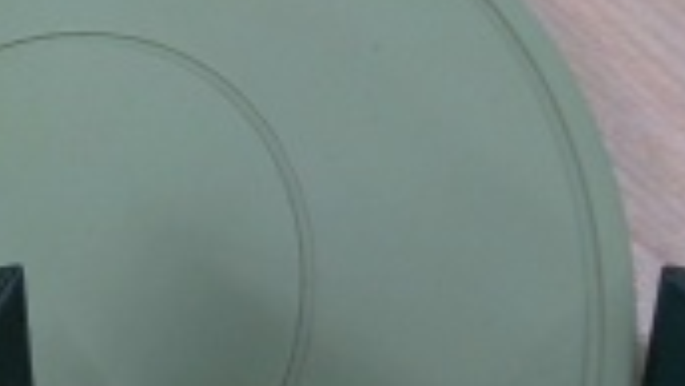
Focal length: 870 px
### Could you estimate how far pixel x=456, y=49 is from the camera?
About 106 millimeters

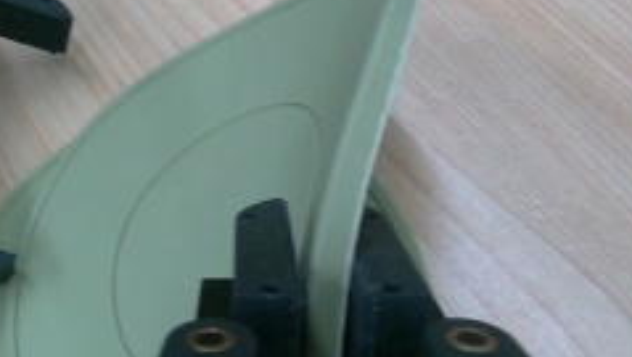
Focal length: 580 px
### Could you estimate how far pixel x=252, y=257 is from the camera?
About 90 millimeters

